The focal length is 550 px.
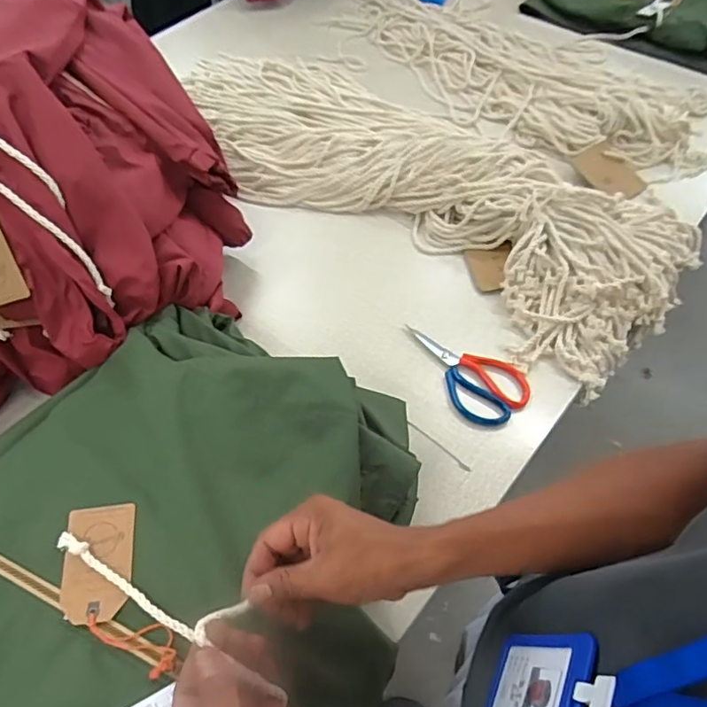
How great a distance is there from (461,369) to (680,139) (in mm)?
675

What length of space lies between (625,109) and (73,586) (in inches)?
45.61

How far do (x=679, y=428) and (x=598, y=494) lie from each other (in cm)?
148.3

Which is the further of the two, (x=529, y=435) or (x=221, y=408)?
(x=529, y=435)

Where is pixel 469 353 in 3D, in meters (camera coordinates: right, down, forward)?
(0.158, 0.007, 0.767)

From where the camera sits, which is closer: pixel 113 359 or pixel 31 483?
pixel 31 483

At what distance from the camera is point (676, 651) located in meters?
0.220

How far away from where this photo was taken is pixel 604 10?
136.8 centimetres

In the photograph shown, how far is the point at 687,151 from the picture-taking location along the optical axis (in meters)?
1.065

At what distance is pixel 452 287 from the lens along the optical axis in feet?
2.791

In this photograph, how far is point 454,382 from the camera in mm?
735

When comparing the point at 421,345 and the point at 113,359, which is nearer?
the point at 113,359

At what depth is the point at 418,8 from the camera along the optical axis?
1343 millimetres

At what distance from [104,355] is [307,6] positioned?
3.715ft

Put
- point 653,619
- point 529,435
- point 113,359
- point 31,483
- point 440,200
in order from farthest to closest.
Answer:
point 440,200 > point 529,435 > point 113,359 > point 31,483 > point 653,619

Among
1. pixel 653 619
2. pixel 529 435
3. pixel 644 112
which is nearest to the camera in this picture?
pixel 653 619

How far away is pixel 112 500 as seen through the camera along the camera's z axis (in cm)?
47.6

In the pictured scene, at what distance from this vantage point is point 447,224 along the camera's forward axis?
90.4cm

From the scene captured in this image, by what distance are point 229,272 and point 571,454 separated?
1121 millimetres

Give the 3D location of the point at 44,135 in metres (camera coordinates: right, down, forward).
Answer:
(-0.318, -0.218, 0.584)

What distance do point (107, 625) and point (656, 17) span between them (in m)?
1.558

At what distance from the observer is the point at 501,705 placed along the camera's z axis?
1.118 ft

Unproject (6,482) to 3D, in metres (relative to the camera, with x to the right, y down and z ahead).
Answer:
(-0.321, 0.122, 0.481)
